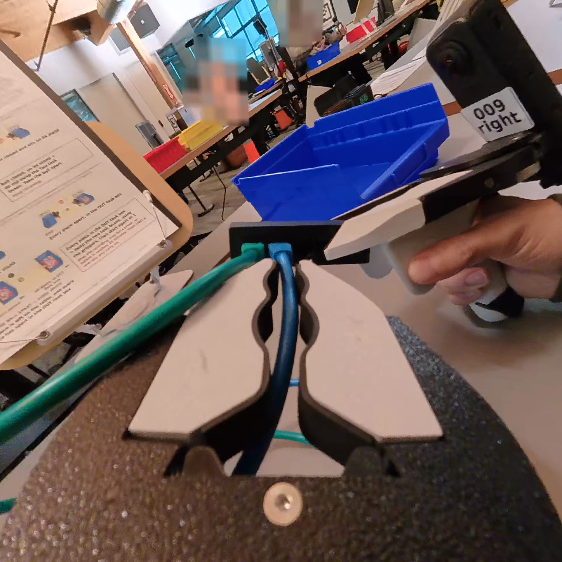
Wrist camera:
I need to know: is the spot at pixel (112, 200) over 30 cm from the camera? (yes/no)
Answer: yes
camera to the spot at pixel (424, 263) distance pls
(in centimetres)
Answer: 17.5 cm
Tell me the distance from the camera to the spot at pixel (384, 497). (in centimetres)
Answer: 4.9 cm
